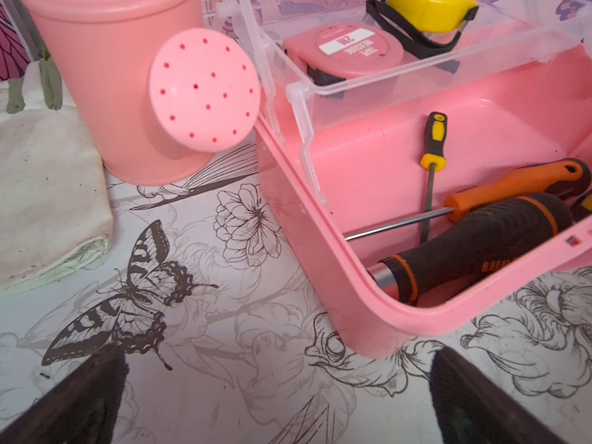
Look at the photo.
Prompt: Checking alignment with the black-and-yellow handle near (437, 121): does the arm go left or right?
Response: Right.

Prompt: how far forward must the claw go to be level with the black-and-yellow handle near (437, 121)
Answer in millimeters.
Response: 188 mm.

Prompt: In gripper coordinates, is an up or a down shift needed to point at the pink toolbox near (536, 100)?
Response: Up.

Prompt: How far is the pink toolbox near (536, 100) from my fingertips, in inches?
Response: 11.5 in.

